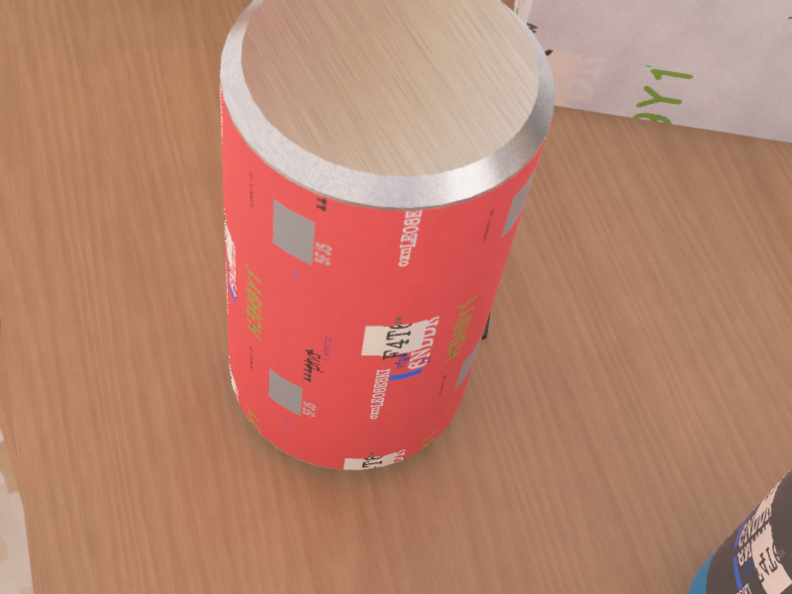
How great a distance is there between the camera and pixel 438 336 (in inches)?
10.00

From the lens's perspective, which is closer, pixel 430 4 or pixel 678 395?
pixel 430 4

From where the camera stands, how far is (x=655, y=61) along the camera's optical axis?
366mm

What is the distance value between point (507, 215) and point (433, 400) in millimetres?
69

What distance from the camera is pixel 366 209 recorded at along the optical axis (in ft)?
0.687

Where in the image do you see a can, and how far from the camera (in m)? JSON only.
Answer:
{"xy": [370, 212], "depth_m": 0.210}

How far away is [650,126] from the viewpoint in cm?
38.8

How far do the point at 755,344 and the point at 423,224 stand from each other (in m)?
0.168

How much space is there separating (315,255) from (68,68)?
18.7 cm

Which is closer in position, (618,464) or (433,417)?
(433,417)

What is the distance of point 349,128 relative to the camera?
213mm

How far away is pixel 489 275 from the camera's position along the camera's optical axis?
24.8 cm

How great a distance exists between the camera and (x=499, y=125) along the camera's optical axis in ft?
0.712

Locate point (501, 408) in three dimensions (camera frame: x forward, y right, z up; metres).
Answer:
(0.323, 0.030, -0.031)

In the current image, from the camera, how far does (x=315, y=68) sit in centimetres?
22.0

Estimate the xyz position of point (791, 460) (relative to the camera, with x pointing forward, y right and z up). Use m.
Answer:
(0.324, 0.111, -0.046)

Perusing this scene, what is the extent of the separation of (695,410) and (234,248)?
5.91 inches

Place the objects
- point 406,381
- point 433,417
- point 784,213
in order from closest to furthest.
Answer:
1. point 406,381
2. point 433,417
3. point 784,213
